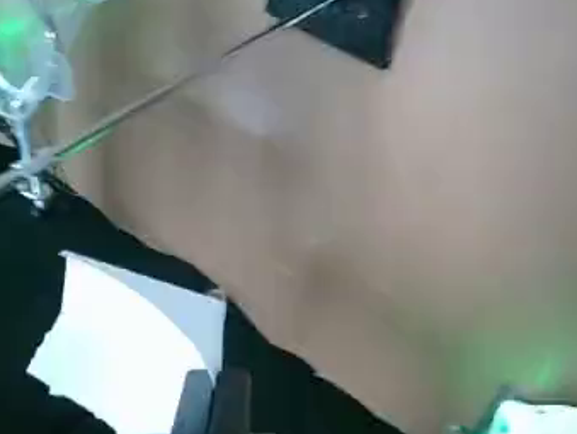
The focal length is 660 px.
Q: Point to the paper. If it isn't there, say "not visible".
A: 128,336
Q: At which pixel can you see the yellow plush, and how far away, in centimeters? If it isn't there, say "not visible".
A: not visible
